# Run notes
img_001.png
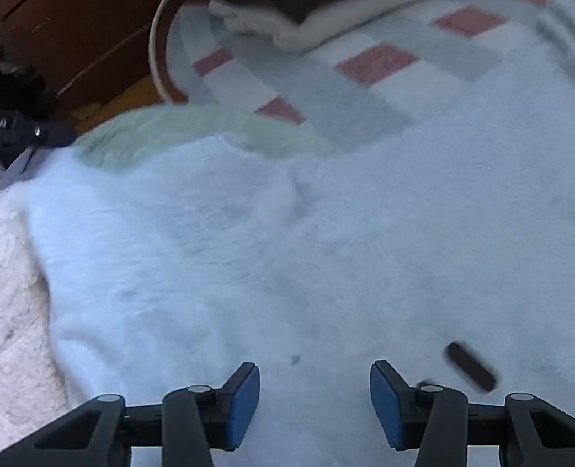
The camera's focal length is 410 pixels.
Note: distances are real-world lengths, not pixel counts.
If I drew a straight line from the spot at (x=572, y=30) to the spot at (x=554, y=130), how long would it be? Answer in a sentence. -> Taking depth into account, the spot at (x=572, y=30) and the spot at (x=554, y=130) are 183 mm apart.
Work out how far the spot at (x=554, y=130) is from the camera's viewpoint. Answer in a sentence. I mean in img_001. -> The camera depth at the spot at (x=554, y=130) is 237 mm.
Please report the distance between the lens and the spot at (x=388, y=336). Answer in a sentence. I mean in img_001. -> The camera is separated from the spot at (x=388, y=336) by 195 mm.
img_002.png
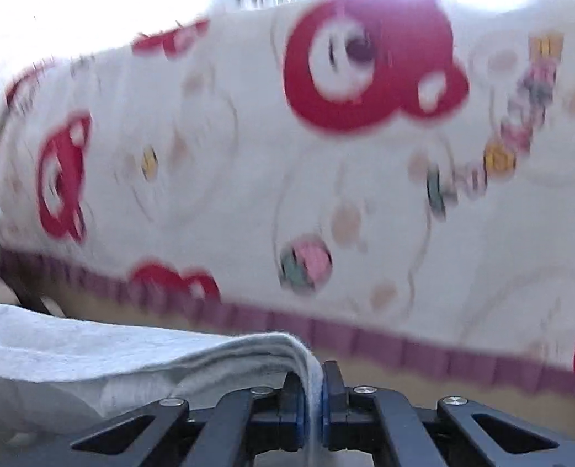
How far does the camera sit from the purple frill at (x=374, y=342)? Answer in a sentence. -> The distance from the camera to the purple frill at (x=374, y=342) is 473 mm.
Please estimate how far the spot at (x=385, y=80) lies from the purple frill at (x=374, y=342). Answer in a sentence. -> Measured point to point, the spot at (x=385, y=80) and the purple frill at (x=374, y=342) are 309 mm apart.
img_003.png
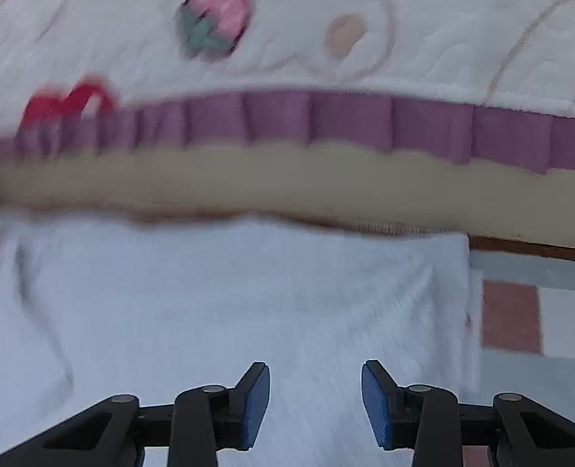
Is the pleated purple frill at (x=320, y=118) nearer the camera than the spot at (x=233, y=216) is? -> Yep.
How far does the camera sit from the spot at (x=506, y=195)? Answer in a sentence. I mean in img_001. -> The camera is separated from the spot at (x=506, y=195) by 221 mm.
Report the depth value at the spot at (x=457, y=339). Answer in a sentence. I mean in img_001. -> Relative to the camera, the spot at (x=457, y=339) sits at a depth of 182 mm.
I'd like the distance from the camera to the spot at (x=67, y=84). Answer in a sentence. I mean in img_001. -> The estimated depth of the spot at (x=67, y=84) from the camera is 662 mm.
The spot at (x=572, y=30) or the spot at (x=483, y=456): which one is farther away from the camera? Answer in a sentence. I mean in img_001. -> Of the spot at (x=572, y=30) and the spot at (x=483, y=456), the one farther from the camera is the spot at (x=572, y=30).
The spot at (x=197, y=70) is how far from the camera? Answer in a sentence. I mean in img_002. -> Seen from the camera, the spot at (x=197, y=70) lies at a depth of 530 mm.
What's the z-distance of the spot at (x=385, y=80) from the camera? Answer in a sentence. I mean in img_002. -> The camera depth at the spot at (x=385, y=80) is 436 mm.
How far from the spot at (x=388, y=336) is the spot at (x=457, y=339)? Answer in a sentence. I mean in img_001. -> distance from the spot at (x=457, y=339) to the spot at (x=388, y=336) is roughly 35 mm
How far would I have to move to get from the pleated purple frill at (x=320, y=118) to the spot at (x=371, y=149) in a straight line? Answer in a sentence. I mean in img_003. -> The spot at (x=371, y=149) lies at a distance from the pleated purple frill at (x=320, y=118) of about 46 mm.
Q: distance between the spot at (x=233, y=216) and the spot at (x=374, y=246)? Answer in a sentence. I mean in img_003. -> The distance of the spot at (x=233, y=216) from the spot at (x=374, y=246) is about 142 mm.
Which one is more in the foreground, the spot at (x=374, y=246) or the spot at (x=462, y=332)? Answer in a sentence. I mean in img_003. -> The nearer to the camera, of the spot at (x=374, y=246) and the spot at (x=462, y=332), is the spot at (x=462, y=332).
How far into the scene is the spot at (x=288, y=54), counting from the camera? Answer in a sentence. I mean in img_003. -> In camera coordinates, the spot at (x=288, y=54) has a depth of 278 mm.
